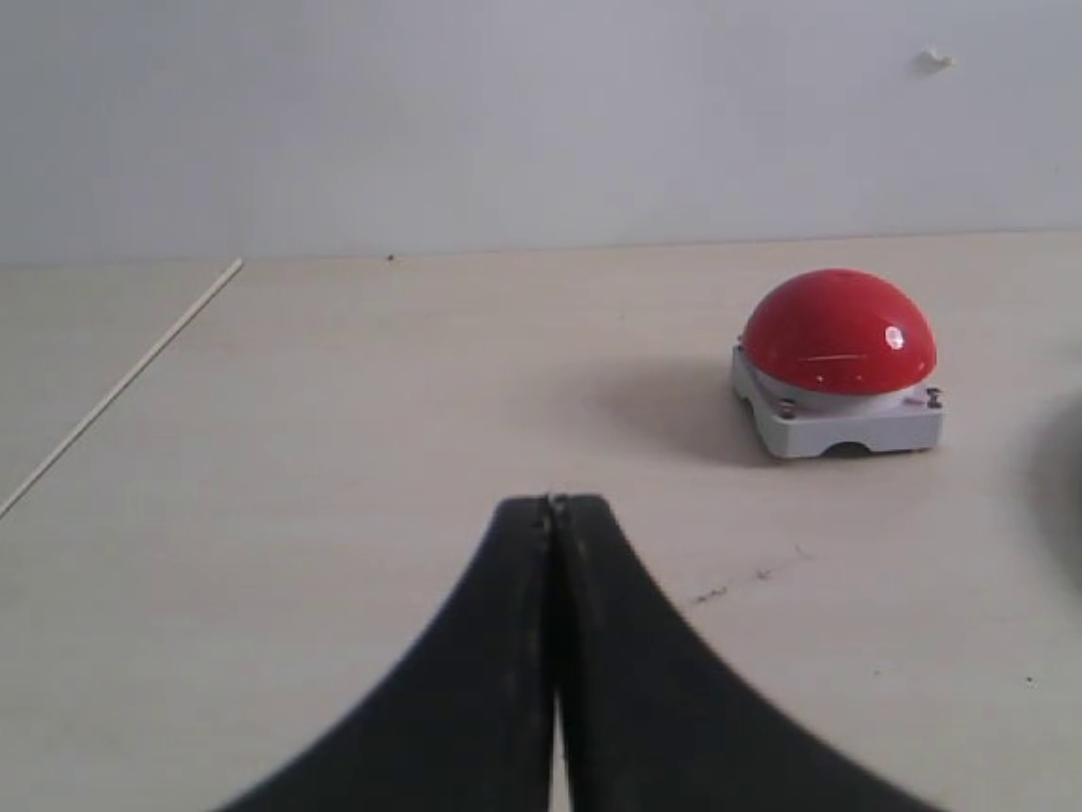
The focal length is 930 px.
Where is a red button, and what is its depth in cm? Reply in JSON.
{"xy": [831, 331], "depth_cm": 44.4}
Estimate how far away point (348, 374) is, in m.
0.57
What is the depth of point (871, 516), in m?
0.42
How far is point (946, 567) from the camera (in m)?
0.39
